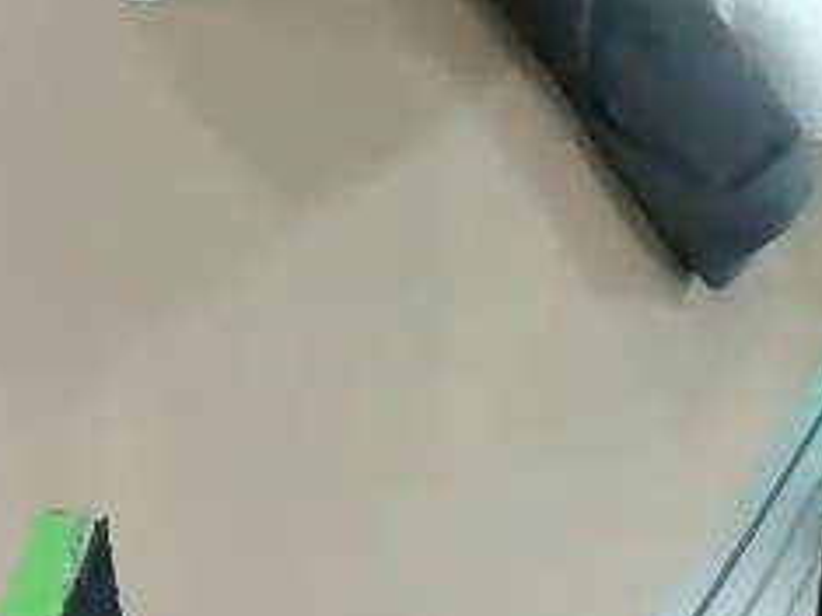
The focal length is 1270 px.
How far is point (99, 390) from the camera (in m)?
0.380
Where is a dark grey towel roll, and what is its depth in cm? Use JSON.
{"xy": [683, 120], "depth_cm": 55.6}
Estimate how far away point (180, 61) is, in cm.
45.3
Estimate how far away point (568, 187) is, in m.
0.567
